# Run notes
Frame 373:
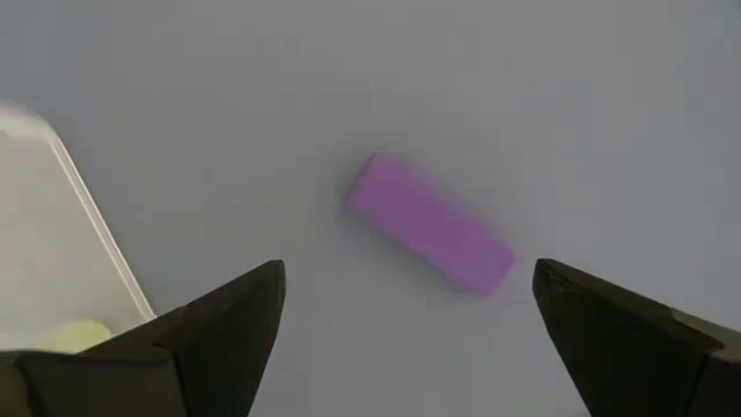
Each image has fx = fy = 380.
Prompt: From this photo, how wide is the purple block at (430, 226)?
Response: Approx. 1.1 inches.

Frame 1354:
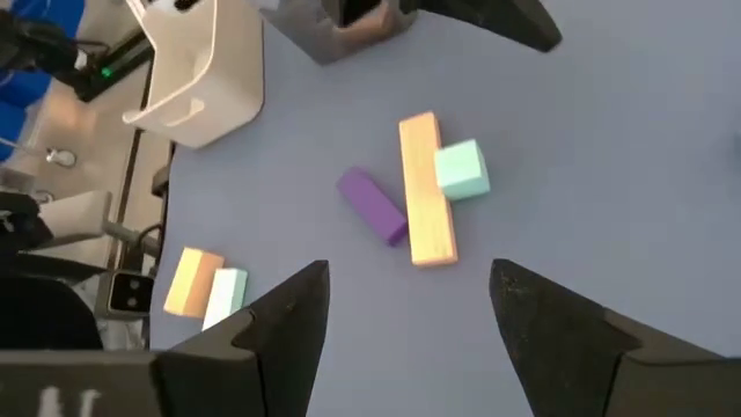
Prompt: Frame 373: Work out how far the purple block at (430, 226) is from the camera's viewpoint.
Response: Approx. 6.1 inches.

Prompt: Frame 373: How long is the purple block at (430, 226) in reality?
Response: Approx. 2.9 inches.

